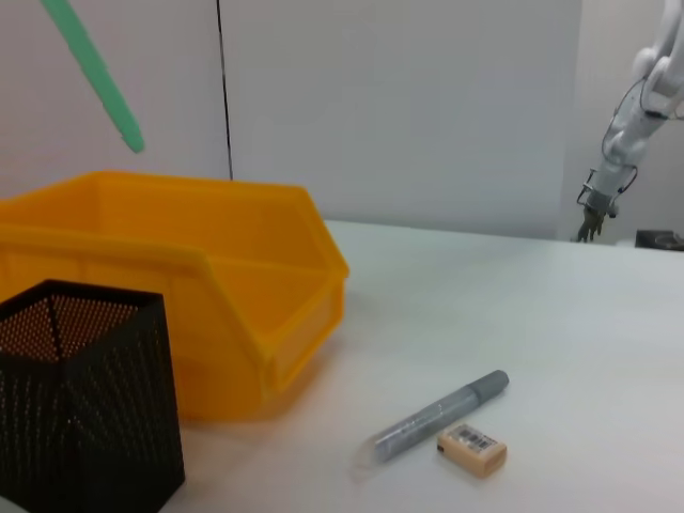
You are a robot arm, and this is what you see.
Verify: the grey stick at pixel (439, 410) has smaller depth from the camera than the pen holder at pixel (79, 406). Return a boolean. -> false
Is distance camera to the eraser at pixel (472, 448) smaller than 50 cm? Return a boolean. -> true
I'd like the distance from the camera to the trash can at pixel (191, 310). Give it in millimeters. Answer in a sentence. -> Measured from the camera, the trash can at pixel (191, 310) is 373 mm away.
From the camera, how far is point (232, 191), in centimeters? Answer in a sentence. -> The z-distance from the camera to point (232, 191) is 48.8 cm.
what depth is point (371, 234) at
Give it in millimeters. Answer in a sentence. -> The distance from the camera to point (371, 234) is 754 mm.
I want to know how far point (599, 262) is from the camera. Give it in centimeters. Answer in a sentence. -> From the lens, point (599, 262) is about 65.5 cm away.
